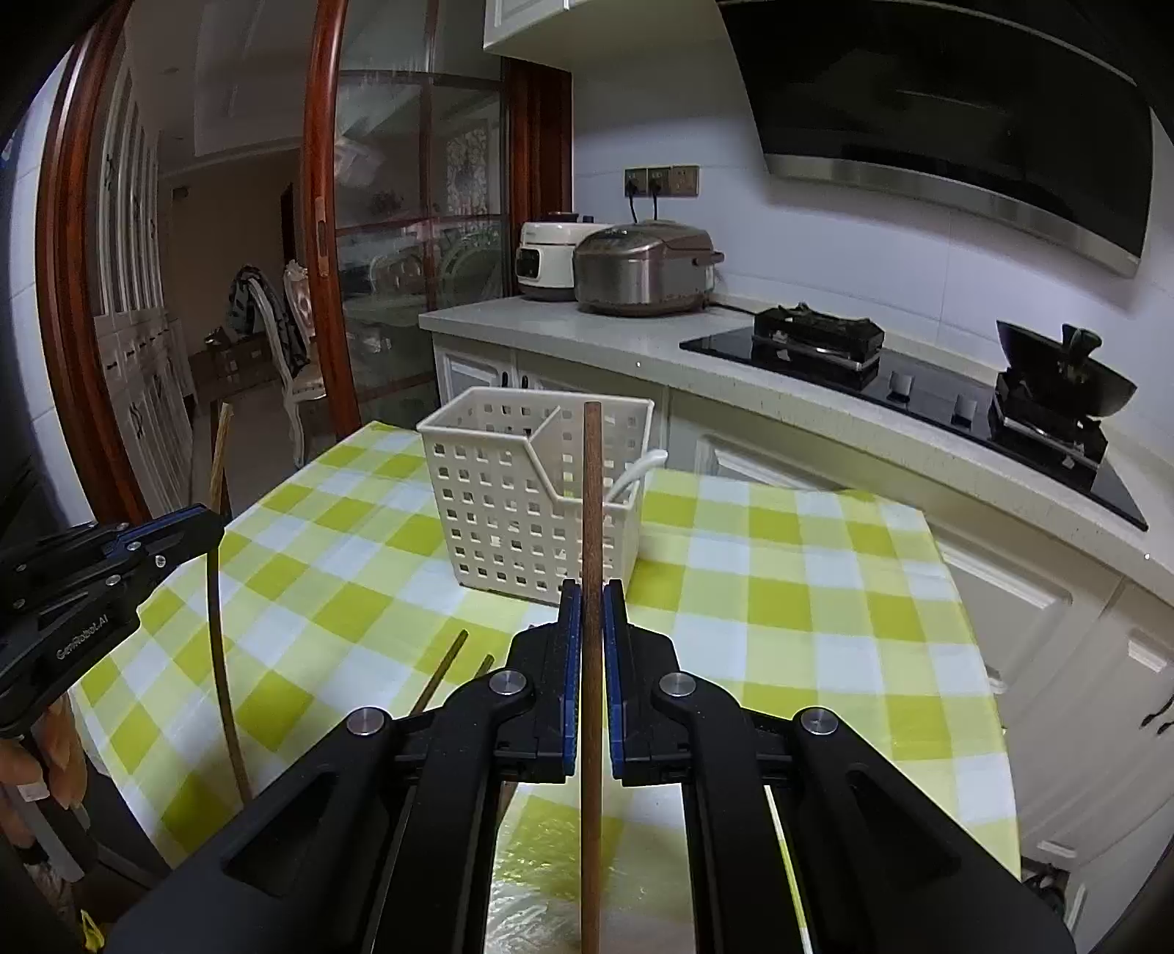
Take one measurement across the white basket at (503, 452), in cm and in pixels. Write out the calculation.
Real span: about 16.1 cm
Opposite edges: (517, 596), (538, 390)
Span in pixels = sqrt((538 - 517)^2 + (596 - 390)^2) = 207 px
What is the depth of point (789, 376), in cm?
57.4
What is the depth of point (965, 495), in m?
0.396
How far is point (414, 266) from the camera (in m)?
1.183
